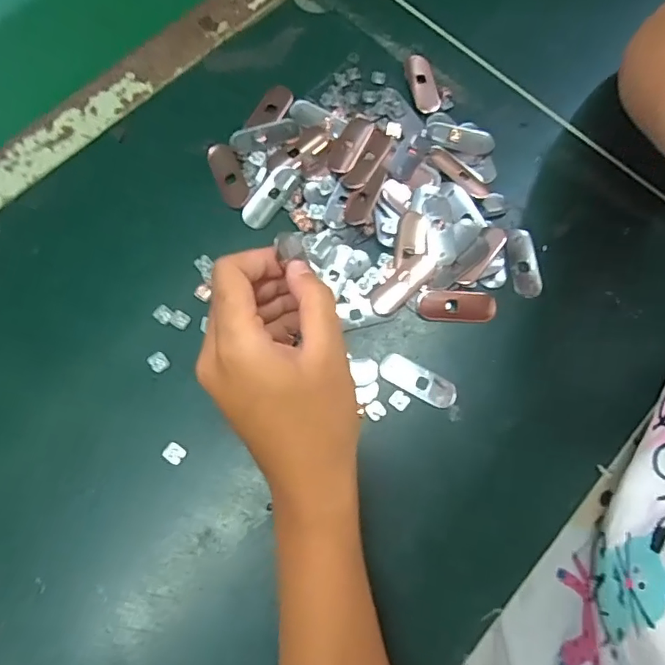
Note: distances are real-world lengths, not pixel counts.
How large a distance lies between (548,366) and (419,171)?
0.158 metres

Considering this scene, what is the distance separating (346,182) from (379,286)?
7.7 cm

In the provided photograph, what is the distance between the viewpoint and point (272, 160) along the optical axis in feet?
1.177

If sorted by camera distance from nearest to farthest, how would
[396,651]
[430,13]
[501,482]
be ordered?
[396,651]
[501,482]
[430,13]

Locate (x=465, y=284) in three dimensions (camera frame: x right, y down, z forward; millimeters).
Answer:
(86, -31, 333)

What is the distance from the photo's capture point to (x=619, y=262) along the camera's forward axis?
0.349 m

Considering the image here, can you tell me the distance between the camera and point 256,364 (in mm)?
230

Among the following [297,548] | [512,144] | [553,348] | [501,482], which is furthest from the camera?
[512,144]

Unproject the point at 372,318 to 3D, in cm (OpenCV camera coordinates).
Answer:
(2.5, -0.9, 33.0)

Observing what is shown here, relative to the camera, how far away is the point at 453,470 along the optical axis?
29.7 cm

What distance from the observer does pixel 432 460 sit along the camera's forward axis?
300 millimetres

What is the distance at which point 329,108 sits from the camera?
37.4cm

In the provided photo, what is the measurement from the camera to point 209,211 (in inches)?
13.83

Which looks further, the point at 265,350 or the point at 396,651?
the point at 396,651

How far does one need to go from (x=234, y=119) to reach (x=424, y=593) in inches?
13.09

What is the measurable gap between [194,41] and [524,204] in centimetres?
27.4

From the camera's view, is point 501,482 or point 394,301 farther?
point 394,301

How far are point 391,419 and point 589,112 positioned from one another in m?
0.280

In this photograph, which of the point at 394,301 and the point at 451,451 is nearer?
the point at 451,451

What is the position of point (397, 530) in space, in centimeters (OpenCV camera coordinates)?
(3.6, 11.0, 28.4)

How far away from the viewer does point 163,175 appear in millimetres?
360

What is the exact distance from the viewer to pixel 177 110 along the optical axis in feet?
1.225

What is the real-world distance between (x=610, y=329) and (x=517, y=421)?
0.302 feet
